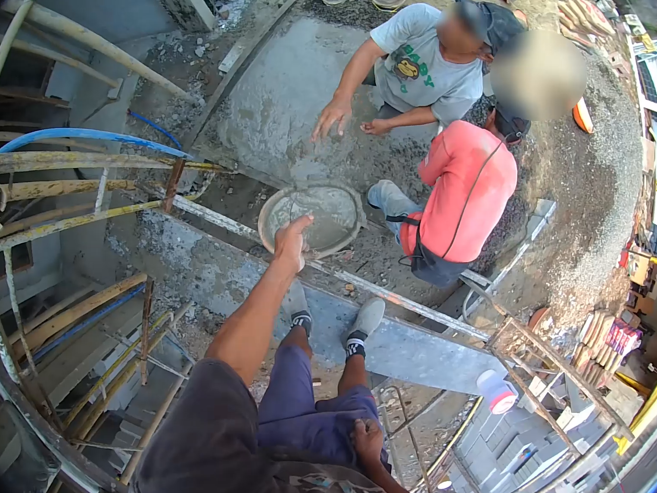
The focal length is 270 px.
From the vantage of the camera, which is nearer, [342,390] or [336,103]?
[336,103]

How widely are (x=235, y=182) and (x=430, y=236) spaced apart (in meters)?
1.537

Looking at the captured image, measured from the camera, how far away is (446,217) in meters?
0.862

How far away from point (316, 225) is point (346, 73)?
48.4 centimetres

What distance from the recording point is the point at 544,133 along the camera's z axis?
5.695 feet

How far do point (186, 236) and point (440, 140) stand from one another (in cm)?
108.0

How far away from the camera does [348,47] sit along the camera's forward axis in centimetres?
149.0

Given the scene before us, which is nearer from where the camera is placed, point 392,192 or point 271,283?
point 271,283

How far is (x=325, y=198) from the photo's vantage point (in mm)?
792

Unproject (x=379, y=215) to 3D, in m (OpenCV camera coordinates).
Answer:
(0.337, -0.204, 1.721)

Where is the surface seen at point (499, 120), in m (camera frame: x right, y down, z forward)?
(0.671, -0.494, 0.795)

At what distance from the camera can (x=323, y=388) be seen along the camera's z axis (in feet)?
7.596

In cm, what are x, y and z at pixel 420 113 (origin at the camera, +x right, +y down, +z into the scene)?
(36.5, -53.1, 91.7)

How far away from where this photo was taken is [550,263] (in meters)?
2.145

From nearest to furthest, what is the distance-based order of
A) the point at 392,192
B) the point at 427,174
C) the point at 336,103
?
the point at 336,103, the point at 427,174, the point at 392,192

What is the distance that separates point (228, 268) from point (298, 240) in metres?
0.633

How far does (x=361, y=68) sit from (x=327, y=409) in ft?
3.363

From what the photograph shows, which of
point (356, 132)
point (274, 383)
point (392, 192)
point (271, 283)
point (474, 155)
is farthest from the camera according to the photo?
point (356, 132)

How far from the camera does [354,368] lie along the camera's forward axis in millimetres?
899

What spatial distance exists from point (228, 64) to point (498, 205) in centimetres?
191.1

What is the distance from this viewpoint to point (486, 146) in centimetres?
76.5

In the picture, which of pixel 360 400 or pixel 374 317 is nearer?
pixel 360 400

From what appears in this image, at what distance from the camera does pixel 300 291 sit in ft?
3.326
